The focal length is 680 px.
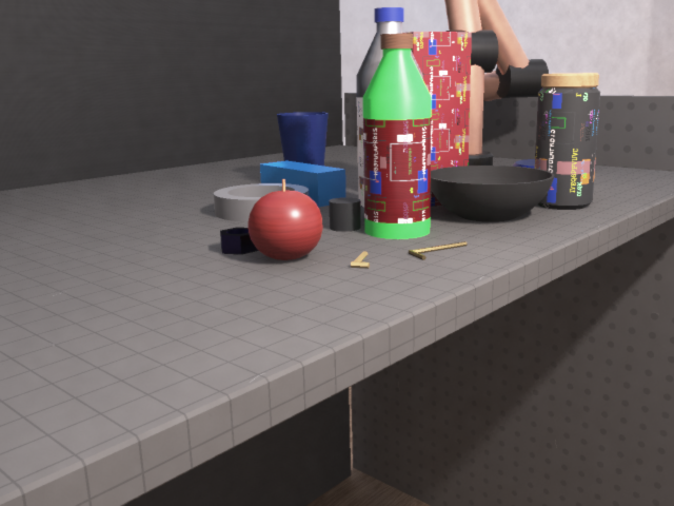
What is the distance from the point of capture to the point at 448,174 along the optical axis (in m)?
0.767

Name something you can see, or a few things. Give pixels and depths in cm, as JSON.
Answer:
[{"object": "hex key", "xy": [436, 248], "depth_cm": 59.3}, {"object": "bottle", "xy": [397, 144], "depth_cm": 61.6}, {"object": "cap", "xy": [344, 214], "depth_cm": 66.9}, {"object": "block", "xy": [309, 178], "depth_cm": 80.1}]

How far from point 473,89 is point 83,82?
57.8 cm

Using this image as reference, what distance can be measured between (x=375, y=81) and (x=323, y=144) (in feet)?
1.067

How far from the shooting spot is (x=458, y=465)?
146.4cm

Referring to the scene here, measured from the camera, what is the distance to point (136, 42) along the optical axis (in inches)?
42.46

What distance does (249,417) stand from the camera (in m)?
0.350

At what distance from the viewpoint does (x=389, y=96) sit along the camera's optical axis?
23.90 inches

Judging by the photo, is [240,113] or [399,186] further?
[240,113]

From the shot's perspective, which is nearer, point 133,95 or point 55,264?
point 55,264

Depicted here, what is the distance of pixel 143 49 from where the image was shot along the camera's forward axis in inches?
42.89

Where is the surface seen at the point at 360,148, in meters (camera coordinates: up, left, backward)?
(0.109, -0.025, -0.703)

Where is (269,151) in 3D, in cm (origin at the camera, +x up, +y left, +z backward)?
(19.7, 13.1, -131.3)

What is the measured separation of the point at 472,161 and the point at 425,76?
0.239 m

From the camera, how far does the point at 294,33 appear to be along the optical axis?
1312mm

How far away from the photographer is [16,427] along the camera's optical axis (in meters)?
0.315

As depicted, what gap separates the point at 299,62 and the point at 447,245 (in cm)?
84.0

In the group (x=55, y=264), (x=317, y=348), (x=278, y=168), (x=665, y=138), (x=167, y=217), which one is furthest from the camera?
(x=665, y=138)
